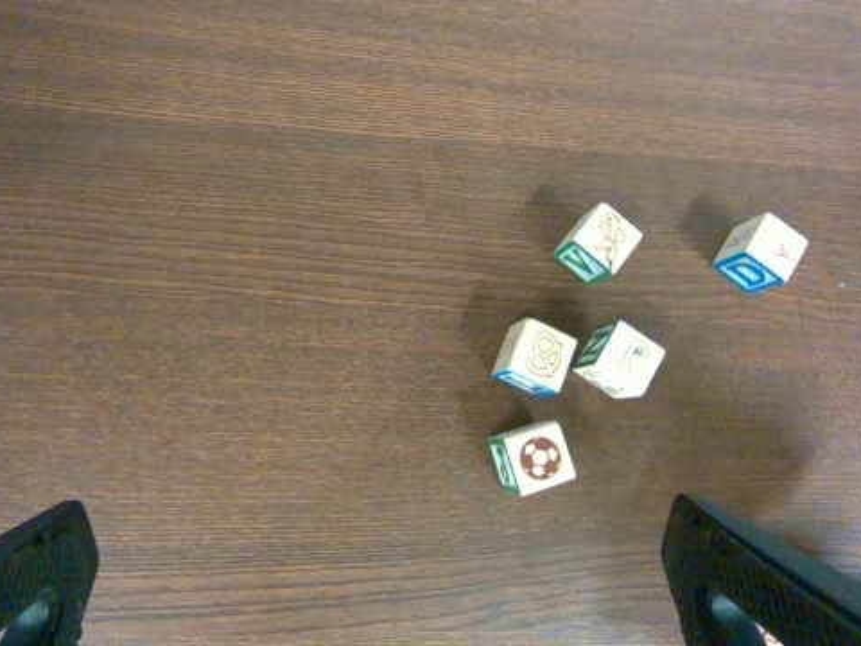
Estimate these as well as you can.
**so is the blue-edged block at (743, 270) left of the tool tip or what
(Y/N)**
N.

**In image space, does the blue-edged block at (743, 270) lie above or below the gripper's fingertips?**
Above.

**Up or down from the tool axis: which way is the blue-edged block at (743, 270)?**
Down.

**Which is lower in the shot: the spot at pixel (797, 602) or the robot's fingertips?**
The spot at pixel (797, 602).

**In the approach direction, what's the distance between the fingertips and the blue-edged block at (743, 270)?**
Roughly 0.252 m.

